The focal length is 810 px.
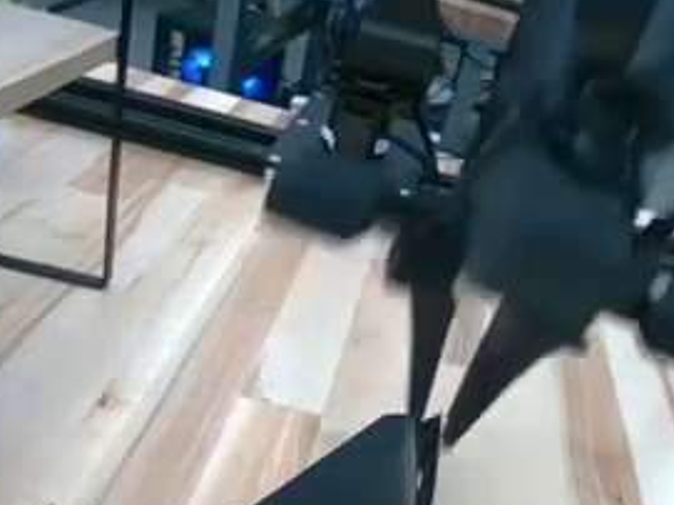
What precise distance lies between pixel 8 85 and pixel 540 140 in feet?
0.67

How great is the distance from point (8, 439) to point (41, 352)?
0.225 ft

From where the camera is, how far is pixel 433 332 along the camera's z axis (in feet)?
1.04

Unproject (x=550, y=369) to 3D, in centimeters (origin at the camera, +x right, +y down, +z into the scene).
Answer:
(14.1, 7.7, 51.3)

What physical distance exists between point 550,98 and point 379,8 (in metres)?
0.36

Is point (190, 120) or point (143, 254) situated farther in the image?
point (190, 120)

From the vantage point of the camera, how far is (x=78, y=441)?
38.3 cm

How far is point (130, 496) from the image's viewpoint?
0.36 metres

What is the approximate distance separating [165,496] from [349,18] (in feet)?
1.35

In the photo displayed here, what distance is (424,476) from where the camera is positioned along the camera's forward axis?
371mm

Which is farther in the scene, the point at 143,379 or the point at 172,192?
the point at 172,192

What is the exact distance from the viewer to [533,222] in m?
0.26

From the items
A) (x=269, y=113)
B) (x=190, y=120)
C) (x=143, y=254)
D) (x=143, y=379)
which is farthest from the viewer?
(x=269, y=113)

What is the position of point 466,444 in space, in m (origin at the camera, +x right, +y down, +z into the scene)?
(0.070, 0.104, 0.426)

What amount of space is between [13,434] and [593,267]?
0.27 m

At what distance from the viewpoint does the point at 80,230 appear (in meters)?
0.56

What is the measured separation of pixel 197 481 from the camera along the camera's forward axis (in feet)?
1.22

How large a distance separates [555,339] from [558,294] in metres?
0.06

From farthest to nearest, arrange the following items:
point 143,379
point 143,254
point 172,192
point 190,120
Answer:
point 190,120
point 172,192
point 143,254
point 143,379

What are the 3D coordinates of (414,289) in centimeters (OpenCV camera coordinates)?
(3.0, 1.4, 31.0)

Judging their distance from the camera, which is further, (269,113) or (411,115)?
(269,113)

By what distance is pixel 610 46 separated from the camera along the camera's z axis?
9.22 inches

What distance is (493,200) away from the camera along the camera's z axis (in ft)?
0.90
